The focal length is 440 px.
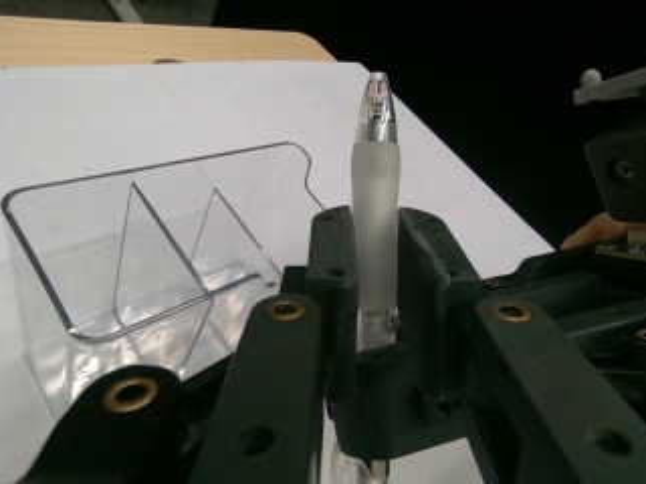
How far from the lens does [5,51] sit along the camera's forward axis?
356mm

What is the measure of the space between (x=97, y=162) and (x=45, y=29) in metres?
0.193

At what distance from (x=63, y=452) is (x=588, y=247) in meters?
0.161

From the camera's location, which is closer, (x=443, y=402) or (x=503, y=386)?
(x=503, y=386)

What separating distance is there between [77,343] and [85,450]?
0.265 ft

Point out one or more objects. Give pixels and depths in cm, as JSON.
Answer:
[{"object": "holder", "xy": [150, 263], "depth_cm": 21.7}, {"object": "pen", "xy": [374, 216], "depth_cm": 10.1}]

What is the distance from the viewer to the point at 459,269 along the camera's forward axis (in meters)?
0.081

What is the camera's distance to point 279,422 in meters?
0.052

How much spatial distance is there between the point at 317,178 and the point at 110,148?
0.521ft

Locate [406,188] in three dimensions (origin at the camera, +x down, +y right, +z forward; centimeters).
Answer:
(-5.2, 8.3, 42.6)

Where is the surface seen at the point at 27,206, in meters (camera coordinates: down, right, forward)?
(-0.012, -0.097, 0.148)

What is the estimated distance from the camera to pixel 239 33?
53.5 centimetres

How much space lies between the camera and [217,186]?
8.11 inches

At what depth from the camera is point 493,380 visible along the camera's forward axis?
63mm

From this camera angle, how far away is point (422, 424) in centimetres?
10.0

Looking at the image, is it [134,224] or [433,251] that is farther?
[134,224]

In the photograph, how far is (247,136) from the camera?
37.5 centimetres

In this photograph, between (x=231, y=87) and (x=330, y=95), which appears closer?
(x=231, y=87)
